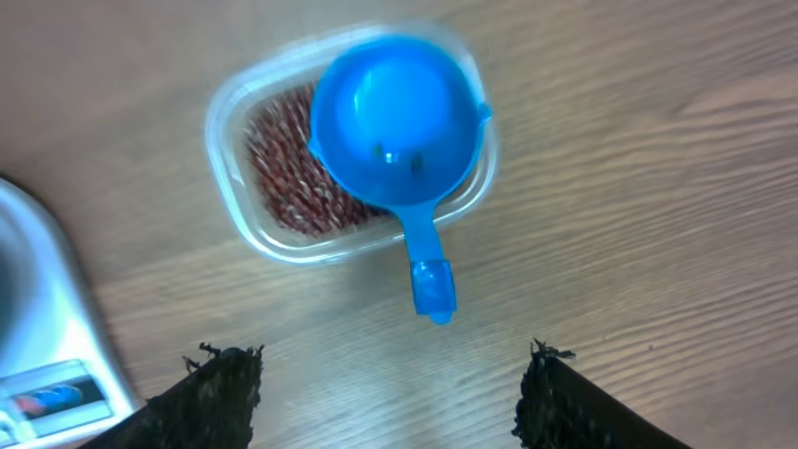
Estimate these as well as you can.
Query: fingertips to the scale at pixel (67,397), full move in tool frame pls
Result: left: 0.244 m; down: 0.170 m; forward: 0.144 m
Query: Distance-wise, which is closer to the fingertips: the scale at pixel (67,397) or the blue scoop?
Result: blue scoop
